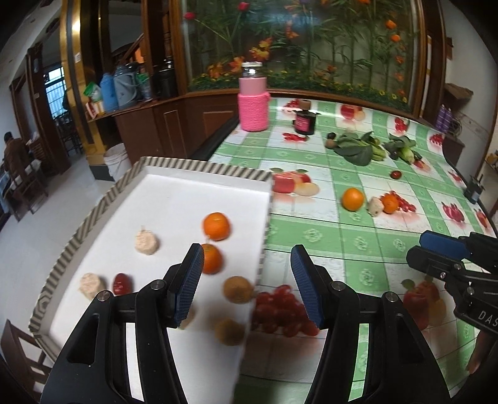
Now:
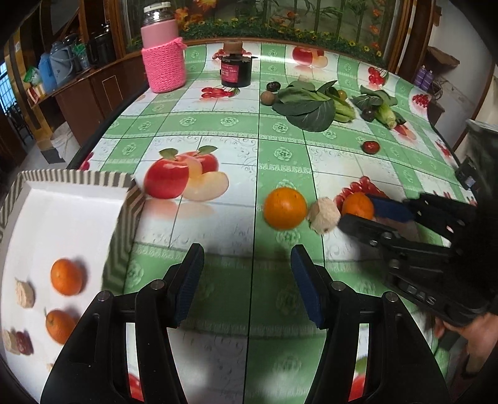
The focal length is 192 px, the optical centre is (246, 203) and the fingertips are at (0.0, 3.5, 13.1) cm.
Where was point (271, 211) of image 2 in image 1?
[347, 199]
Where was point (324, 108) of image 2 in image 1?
[366, 151]
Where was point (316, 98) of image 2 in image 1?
[360, 144]
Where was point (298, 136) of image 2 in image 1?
[352, 168]
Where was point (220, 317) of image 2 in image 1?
[327, 249]
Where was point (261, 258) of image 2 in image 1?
[344, 223]
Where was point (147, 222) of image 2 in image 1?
[275, 204]
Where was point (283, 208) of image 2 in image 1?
[353, 197]
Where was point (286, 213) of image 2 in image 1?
[355, 200]
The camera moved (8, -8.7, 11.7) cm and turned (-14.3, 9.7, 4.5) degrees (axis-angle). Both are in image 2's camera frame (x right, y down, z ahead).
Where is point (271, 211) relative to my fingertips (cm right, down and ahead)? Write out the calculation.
Match in image 1: (347, 199)
Lens distortion: significant, but it mostly cancels in the depth
With the camera's turn undone = (347, 199) rotated by (14.3, -9.7, -4.5) degrees = (309, 145)
Disparity in y = 145 − 211 = -66 px
Pixels from centre = 145 − 203 = -58 px
Depth = (focal length × move down − pixels from centre × move ahead) / disparity = (192 × (-8.7) − (-58) × 11.7) / (-66) = (-1670.4 − (-678.6)) / (-66) = -991.8 / (-66) = 15.0 cm
Right of the camera = (x − centre x) × depth / focal length = (271 − 246) × 15.0 / 192 = 2.0 cm
Down from the camera = (y − centre y) × depth / focal length = (211 − 203) × 15.0 / 192 = 0.6 cm
Offset = (right, down, depth) − fingertips = (2.0, 0.6, 15.0) − (0.0, 3.5, 13.1) = (2.0, -2.9, 1.9) cm
Between the fingers? no
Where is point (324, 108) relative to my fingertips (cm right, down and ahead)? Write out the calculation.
Match in image 1: (366, 151)
Lens distortion: too large to triangulate
Depth by eye ≈ 23.3 cm
Right of the camera ≈ 11.1 cm
Down from the camera ≈ -13.4 cm
Offset = (right, down, depth) − fingertips = (11.1, -13.4, 23.3) − (0.0, 3.5, 13.1) = (11.1, -16.9, 10.2) cm
Between the fingers? no
